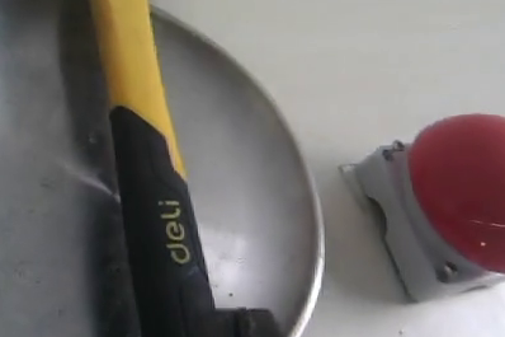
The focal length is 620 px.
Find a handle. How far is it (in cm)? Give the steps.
Pixel: (166, 261)
Endpoints: (119, 181), (185, 170)
Apparent size = √((185 − 119)² + (181 − 170)²) = 67 px
Real size ≈ 2.7 cm
Depth = focal length × real size / apparent size = 620 × 2.7 / 67 = 25.0 cm
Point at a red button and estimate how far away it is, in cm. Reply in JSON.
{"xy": [491, 185], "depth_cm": 30.6}
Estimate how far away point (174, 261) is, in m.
0.23
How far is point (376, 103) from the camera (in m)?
0.40
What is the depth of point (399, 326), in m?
0.32
